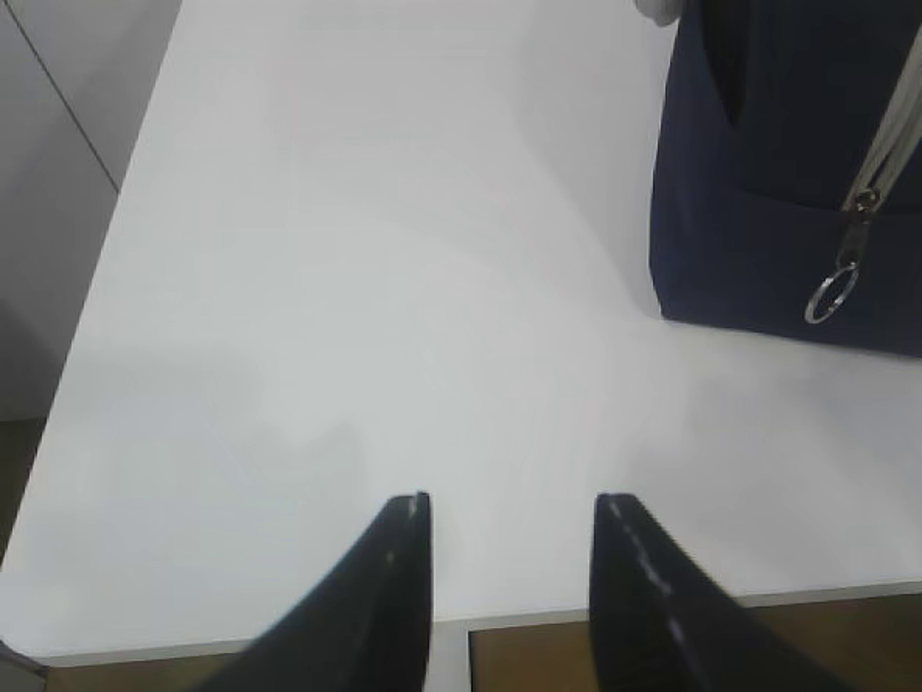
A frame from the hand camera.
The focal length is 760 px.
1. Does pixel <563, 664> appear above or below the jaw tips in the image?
below
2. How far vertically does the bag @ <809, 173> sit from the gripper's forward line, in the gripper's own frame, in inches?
1.0 inches up
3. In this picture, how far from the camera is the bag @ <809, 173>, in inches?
12.6 inches
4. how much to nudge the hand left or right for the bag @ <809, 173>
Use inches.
5.0 inches right
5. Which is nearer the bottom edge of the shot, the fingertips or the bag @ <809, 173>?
the fingertips
